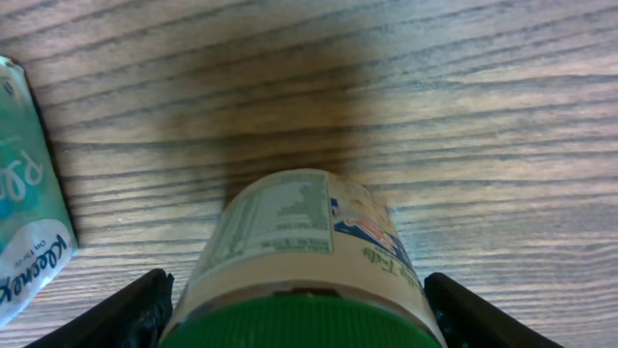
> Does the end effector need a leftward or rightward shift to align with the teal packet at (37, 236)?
left
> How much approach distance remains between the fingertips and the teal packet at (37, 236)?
1.0 centimeters
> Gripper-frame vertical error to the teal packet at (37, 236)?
up 1.1 centimeters
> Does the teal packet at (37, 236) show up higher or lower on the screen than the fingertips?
higher
